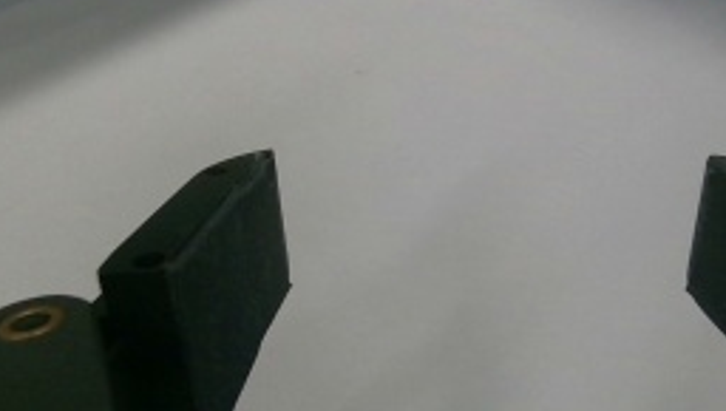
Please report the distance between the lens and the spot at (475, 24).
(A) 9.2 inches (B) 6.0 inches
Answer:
(A)
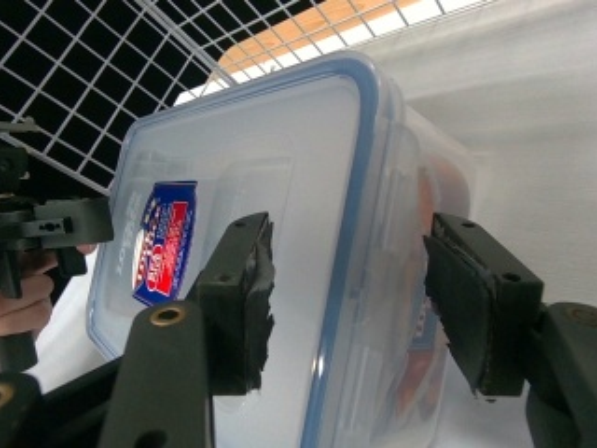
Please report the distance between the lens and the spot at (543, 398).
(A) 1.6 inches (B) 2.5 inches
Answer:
(B)
